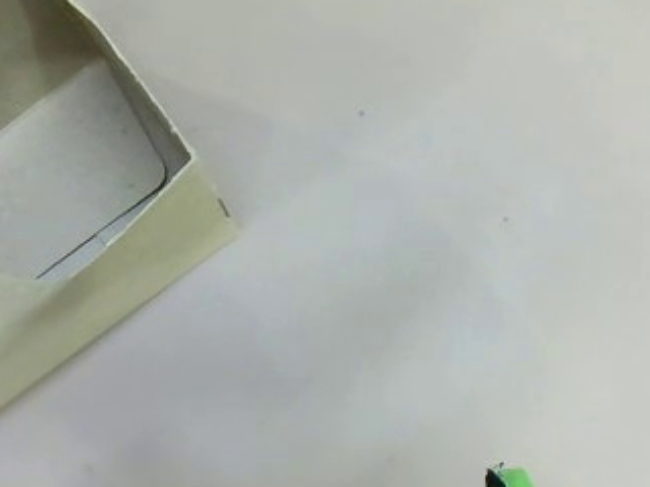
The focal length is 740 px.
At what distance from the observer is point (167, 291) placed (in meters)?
0.24

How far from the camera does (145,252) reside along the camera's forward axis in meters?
0.20

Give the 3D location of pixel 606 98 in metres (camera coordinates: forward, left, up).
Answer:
(0.251, -0.102, 0.053)

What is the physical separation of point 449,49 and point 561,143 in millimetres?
51

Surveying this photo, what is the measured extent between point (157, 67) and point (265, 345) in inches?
4.17

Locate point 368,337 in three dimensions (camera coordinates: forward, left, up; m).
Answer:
(0.238, -0.014, -0.030)

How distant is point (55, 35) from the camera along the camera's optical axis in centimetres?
22.5

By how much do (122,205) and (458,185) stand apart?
11.4cm

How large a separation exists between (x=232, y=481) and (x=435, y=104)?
0.14 m

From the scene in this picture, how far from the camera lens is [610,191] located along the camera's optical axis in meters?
0.25

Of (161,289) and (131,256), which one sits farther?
(161,289)

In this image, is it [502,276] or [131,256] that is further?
[502,276]

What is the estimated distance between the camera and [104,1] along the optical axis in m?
0.26

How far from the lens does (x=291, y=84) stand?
25.3cm

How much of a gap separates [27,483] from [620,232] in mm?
224

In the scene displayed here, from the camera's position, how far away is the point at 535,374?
0.24m

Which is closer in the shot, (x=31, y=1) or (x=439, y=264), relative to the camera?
(x=31, y=1)

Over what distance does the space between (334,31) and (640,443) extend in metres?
0.18

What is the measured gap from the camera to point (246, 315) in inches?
9.44

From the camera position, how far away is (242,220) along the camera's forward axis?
0.24m

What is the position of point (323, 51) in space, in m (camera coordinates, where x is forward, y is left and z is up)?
(0.255, -0.001, 0.068)
